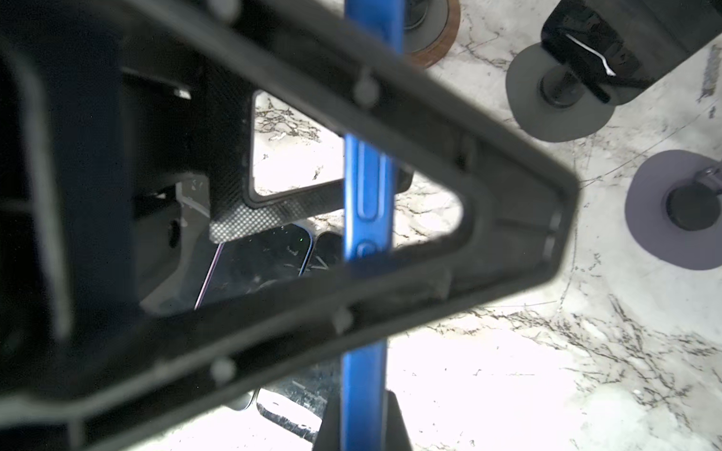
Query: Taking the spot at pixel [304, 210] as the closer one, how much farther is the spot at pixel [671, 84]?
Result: About 14.8 centimeters.
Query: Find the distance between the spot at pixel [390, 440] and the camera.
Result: Depth: 7.2 centimeters.
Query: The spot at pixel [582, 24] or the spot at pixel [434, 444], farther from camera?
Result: Probably the spot at pixel [434, 444].
